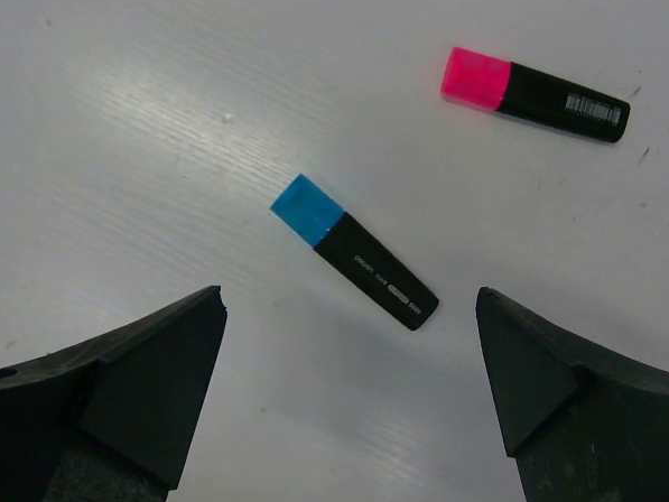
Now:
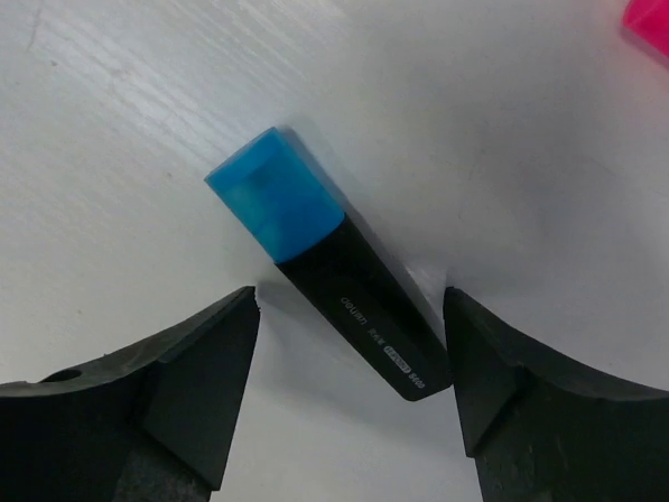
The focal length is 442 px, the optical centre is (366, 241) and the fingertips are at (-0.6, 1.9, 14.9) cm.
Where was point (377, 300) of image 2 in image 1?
[375, 255]
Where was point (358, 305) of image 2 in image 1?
[365, 259]
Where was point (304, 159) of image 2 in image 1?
[317, 186]
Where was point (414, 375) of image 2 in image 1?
[412, 304]
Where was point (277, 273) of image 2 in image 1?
[314, 257]
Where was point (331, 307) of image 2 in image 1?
[348, 267]
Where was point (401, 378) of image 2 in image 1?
[403, 308]
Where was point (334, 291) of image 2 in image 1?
[349, 253]
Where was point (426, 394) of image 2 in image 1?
[422, 320]
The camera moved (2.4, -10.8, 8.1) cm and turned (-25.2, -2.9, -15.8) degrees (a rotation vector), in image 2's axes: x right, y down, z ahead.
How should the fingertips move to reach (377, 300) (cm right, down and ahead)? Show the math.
Match in image 1: (375, 255)
Lens distortion: small
Without the rotation = (375, 255) rotated by (25.2, 2.9, 15.8) degrees = (423, 58)
Shift in y = 58 - 300 = -242 px
Pixels from centre = 58 - 241 = -183 px
Depth = (focal length · move down - pixels from centre · move ahead) / shift = (442 · (-10.8) - (-183) · 8.1) / (-242) = (-4773.6 - (-1482.3)) / (-242) = -3291.3 / (-242) = 13.6 cm
Right of the camera = (x - centre x) · depth / focal length = (377 - 366) · 13.6 / 442 = 0.3 cm
Down from the camera = (y - centre y) · depth / focal length = (300 - 241) · 13.6 / 442 = 1.8 cm
Offset = (right, down, depth) - fingertips = (0.3, 1.8, 13.6) - (-0.6, 1.9, 14.9) = (0.9, -0.1, -1.3) cm
Between the fingers? maybe
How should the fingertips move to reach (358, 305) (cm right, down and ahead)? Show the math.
Match in image 1: (365, 259)
Lens distortion: small
Without the rotation = (365, 259) rotated by (25.2, 2.9, 15.8) degrees = (412, 59)
Shift in y = 59 - 305 = -246 px
Pixels from centre = 59 - 241 = -182 px
Depth = (focal length · move down - pixels from centre · move ahead) / shift = (442 · (-10.8) - (-182) · 8.1) / (-246) = (-4773.6 - (-1474.2)) / (-246) = -3299.4 / (-246) = 13.4 cm
Right of the camera = (x - centre x) · depth / focal length = (358 - 366) · 13.4 / 442 = -0.2 cm
Down from the camera = (y - centre y) · depth / focal length = (305 - 241) · 13.4 / 442 = 1.9 cm
Offset = (right, down, depth) - fingertips = (-0.2, 1.9, 13.4) - (-0.6, 1.9, 14.9) = (0.4, 0.0, -1.5) cm
Between the fingers? maybe
